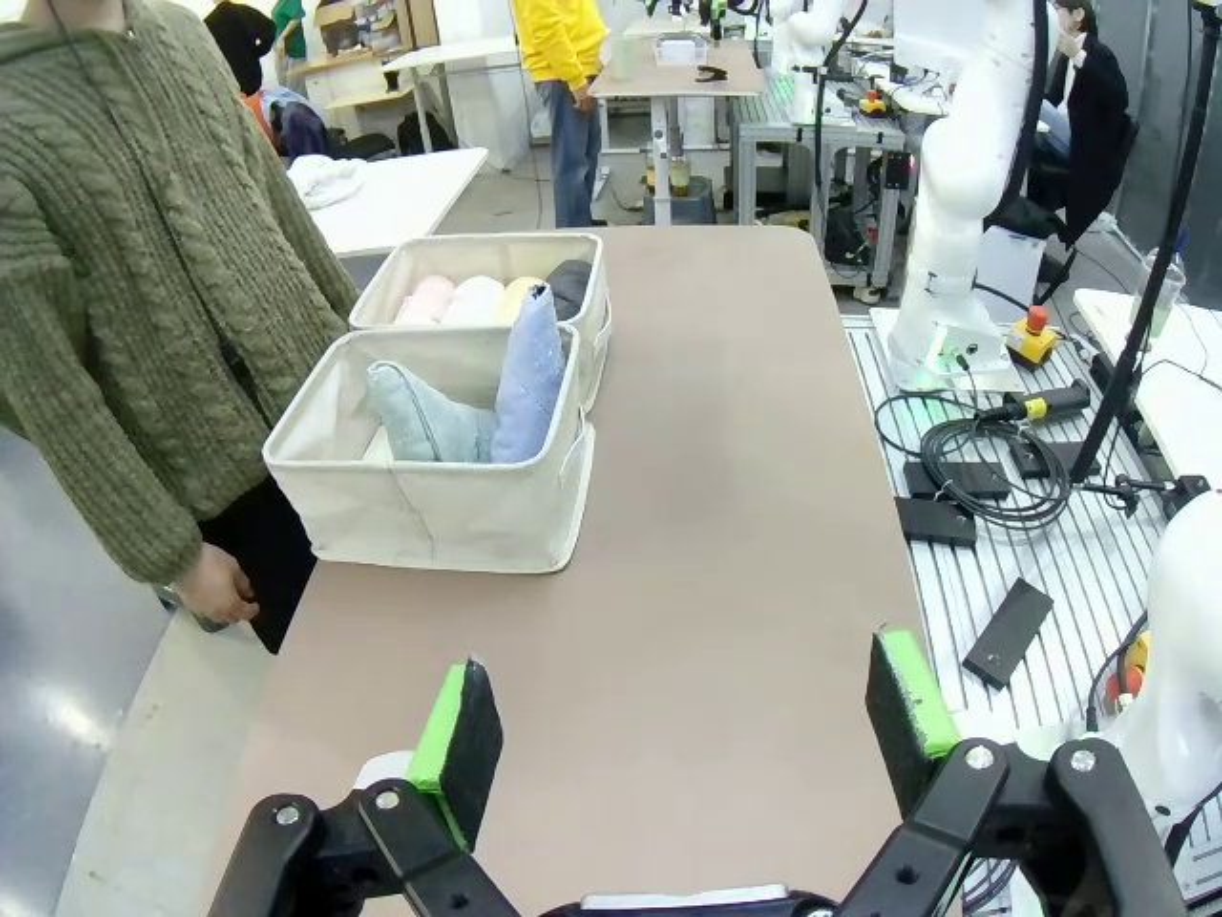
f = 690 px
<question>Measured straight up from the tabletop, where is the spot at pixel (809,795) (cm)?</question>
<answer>0.0</answer>
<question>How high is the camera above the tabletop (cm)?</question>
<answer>51.7</answer>
